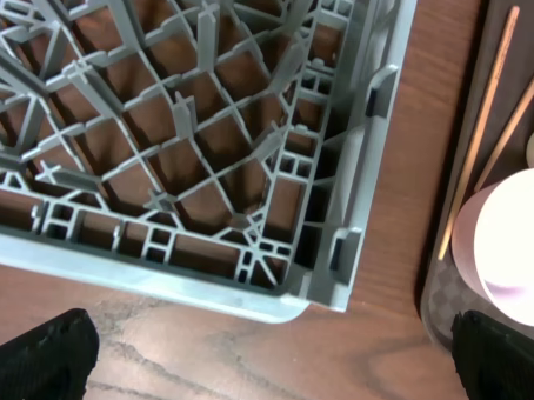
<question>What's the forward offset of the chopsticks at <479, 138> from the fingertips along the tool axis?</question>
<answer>I'd say 25.0 centimetres.</answer>
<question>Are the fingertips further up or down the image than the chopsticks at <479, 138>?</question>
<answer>The fingertips are further down in the image.</answer>
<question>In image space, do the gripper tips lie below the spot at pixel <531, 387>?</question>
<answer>No.</answer>
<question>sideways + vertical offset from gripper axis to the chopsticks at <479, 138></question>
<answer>Move the gripper 18.0 centimetres right and 2.7 centimetres down.</answer>
